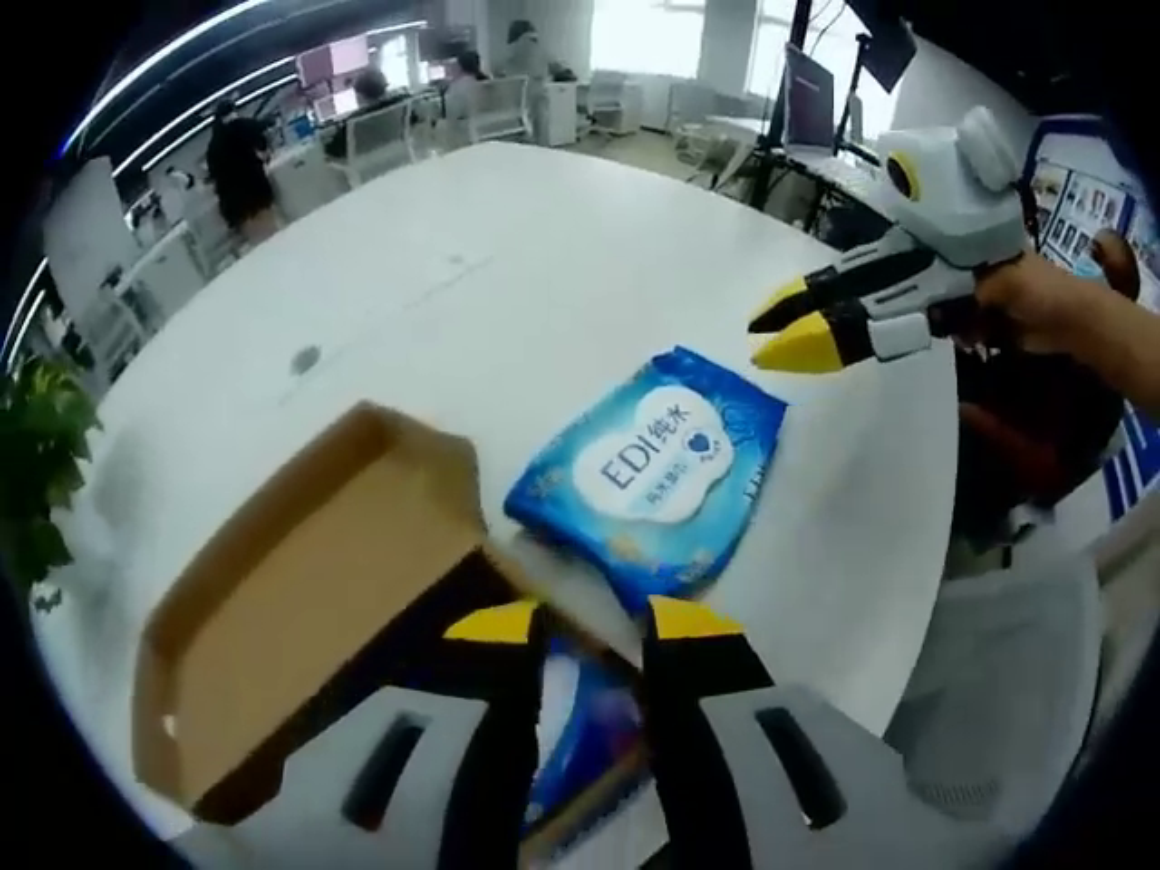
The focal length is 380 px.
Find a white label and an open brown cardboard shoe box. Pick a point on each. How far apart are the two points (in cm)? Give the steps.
White label: pixel (655, 468), depth ≈ 22.0 cm
Open brown cardboard shoe box: pixel (309, 599), depth ≈ 16.8 cm
Gap in the image plane ≈ 22.3 cm
Depth gap = 22.0 - 16.8 = 5.2 cm
Straight-line distance = √(gap in the image plane² + depth gap²) = √(22.3² + 5.2²) = 22.9 cm
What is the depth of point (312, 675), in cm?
9.6
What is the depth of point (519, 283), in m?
0.38
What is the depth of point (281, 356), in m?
0.32
